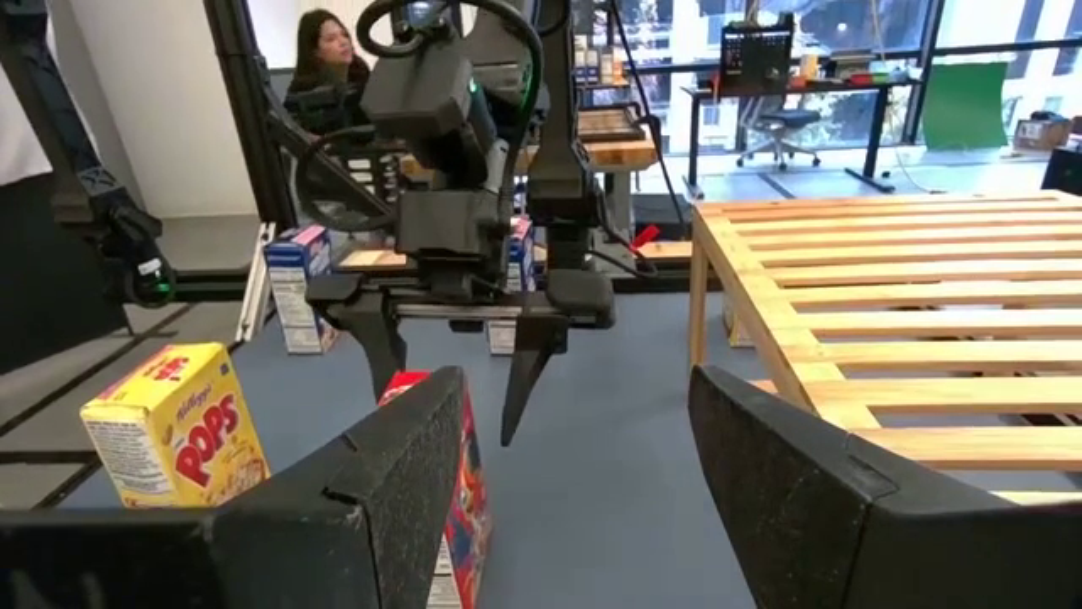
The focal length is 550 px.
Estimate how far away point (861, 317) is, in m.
0.23
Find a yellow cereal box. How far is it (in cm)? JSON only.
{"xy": [171, 428], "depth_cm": 30.1}
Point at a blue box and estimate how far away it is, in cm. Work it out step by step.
Location: (298, 252)
Edge pixels: (296, 228), (303, 353)
Size in pixels = sqrt((303 - 296)^2 + (353 - 228)^2) = 125 px
True size ≈ 12.8 cm
Distance = focal length * true size / size in pixels = 550 * 12.8 / 125 = 56.3 cm
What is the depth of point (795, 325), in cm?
23.3
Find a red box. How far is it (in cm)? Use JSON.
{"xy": [467, 530], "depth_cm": 30.0}
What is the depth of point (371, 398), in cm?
49.2
